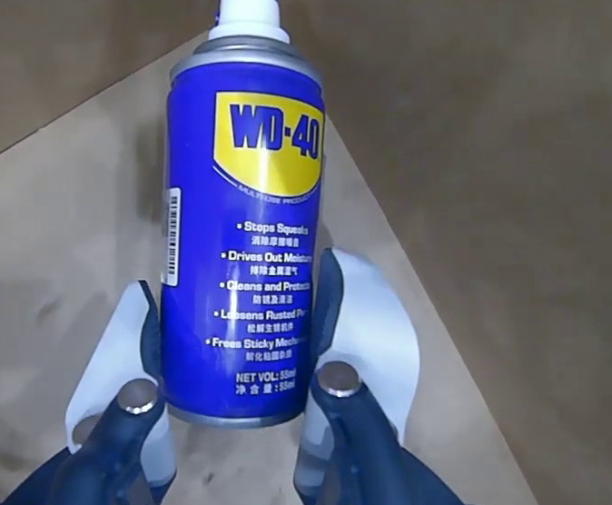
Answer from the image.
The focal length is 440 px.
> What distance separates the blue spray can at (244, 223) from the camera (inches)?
3.9 in
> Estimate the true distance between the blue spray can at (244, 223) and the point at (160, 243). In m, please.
0.087 m
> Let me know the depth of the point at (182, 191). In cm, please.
10.2 cm
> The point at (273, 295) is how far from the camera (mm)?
104 mm
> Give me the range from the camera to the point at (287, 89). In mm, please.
103 mm
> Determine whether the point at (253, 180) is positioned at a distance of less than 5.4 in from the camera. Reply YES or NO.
YES
